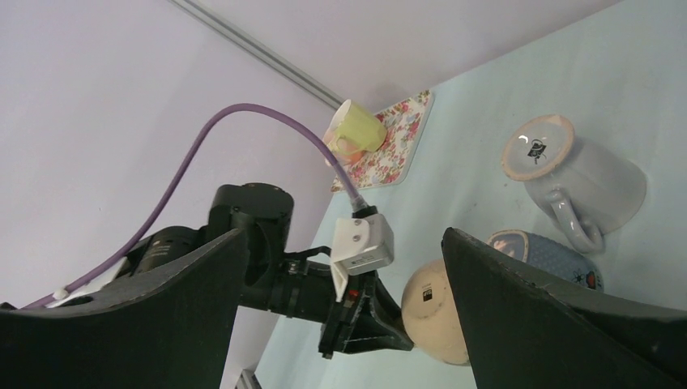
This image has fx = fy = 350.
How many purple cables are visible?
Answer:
There is one purple cable visible.
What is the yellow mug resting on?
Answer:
The yellow mug is resting on a flat piece with a colourful floral pattern.
How far do I shift left or right to line up with the grey mug seen at column 579, row 174? Give it in m.
Answer:
right: 0.190
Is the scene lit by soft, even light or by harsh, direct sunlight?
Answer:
The scene is lit by soft, even light.
What's the approach-axis offset to the beige mug seen at column 429, row 312 from the fingertips? Give it in m. Number only.
Answer:
0.037
